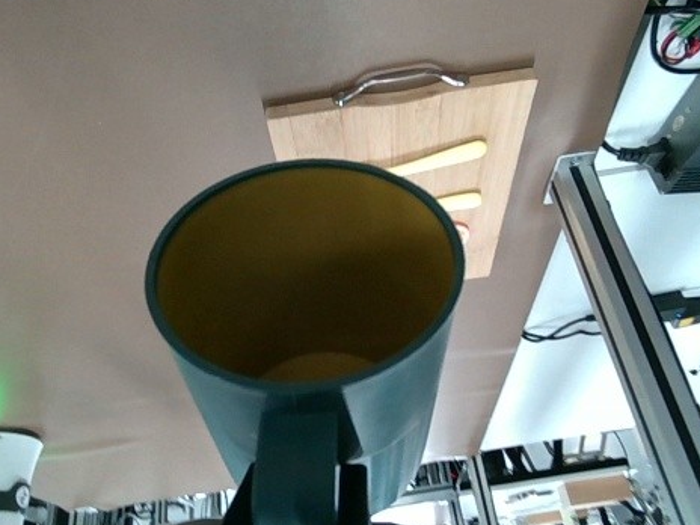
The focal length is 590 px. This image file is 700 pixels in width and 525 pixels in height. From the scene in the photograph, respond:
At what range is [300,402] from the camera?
135 millimetres

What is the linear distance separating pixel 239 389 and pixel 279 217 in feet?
0.248

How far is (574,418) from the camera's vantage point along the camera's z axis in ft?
4.949

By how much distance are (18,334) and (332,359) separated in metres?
0.706

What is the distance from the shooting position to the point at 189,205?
0.574 feet

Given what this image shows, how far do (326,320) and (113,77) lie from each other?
0.352 m

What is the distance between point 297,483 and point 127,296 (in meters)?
0.676

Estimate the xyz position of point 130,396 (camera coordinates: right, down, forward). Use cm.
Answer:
(-38.6, 23.5, 100.7)

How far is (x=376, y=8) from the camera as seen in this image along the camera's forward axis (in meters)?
0.459

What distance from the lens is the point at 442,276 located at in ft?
0.572

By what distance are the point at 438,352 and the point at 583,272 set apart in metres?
0.481

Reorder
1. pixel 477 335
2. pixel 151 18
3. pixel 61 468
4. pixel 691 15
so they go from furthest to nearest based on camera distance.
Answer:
pixel 61 468 → pixel 477 335 → pixel 691 15 → pixel 151 18

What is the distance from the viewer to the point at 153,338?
845 mm

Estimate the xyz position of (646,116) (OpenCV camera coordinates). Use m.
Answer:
(0.304, -0.148, 0.610)

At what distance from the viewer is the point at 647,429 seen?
485mm

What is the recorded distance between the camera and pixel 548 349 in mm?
1082

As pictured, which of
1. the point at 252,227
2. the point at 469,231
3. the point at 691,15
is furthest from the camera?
the point at 469,231

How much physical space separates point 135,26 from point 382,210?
0.347 metres

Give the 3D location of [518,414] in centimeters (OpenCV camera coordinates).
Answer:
(40.8, 36.9, 140.2)

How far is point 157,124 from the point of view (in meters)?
0.521

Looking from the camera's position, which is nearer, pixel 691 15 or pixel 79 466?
pixel 691 15

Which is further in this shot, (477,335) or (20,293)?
(477,335)

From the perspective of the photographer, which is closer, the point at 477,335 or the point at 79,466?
the point at 477,335
